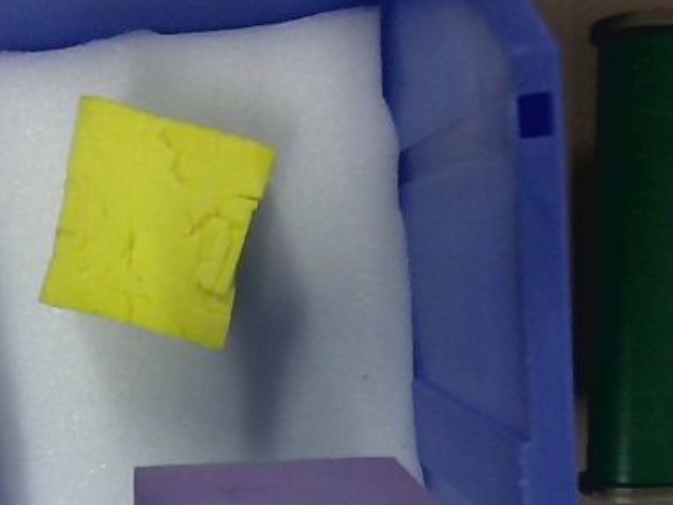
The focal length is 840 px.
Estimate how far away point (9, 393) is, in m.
0.31
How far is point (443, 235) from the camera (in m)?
0.27
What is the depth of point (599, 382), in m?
0.29
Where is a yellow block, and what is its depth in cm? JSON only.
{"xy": [165, 191], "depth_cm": 24.4}
